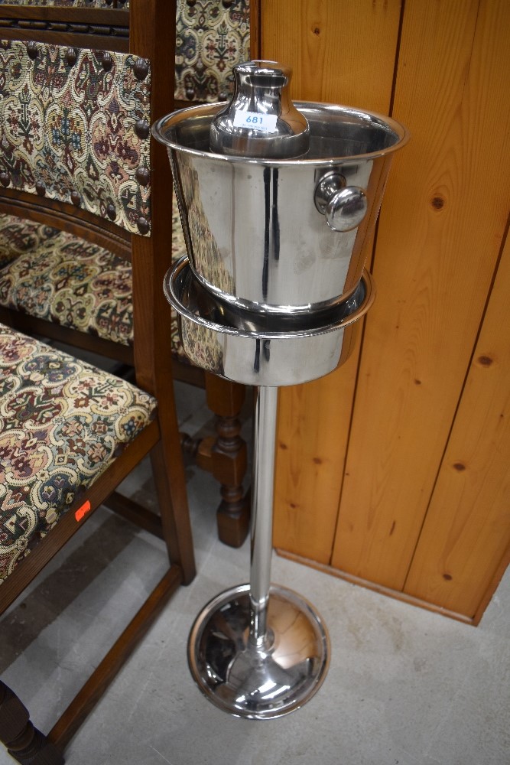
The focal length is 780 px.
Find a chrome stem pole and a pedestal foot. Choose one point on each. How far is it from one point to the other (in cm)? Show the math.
Chrome stem pole: pixel (261, 510), depth ≈ 96.6 cm
Pedestal foot: pixel (263, 662), depth ≈ 111.5 cm
Offset in the image plane ≈ 24.2 cm
Depth offset = 111.5 - 96.6 = 14.9 cm
Total distance = sqrt(offset in the image plane^2 + depth offset^2) = sqrt(24.2^2 + 14.9^2) = 28.4 cm
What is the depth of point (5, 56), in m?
0.906
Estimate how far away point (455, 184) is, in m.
0.809
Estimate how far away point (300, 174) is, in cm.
63.0
